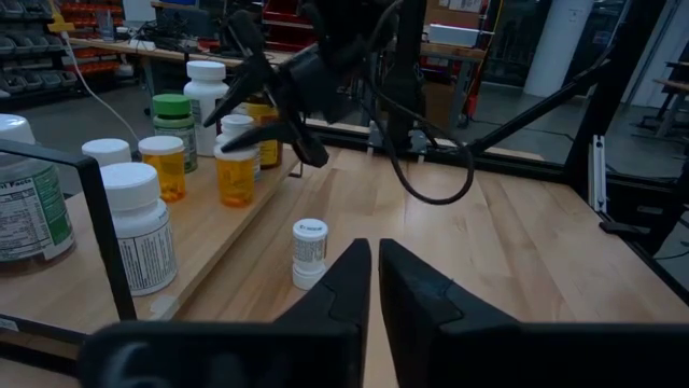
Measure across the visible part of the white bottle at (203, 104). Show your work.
Actual size ≈ 13.1 cm
Opposite edges: (198, 154), (209, 62)
Size in the image = √((209 − 198)² + (154 − 62)²) = 93 px
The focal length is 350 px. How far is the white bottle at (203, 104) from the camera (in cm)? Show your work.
Distance from the camera = focal length × actual size / size in the image = 350 × 13.1 / 93 = 49.3 cm
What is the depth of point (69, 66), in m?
3.561
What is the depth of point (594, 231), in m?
0.543
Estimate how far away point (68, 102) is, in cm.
345.0
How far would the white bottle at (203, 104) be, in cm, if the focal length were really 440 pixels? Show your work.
Distance from the camera = focal length × actual size / size in the image = 440 × 13.1 / 93 = 62.0 cm
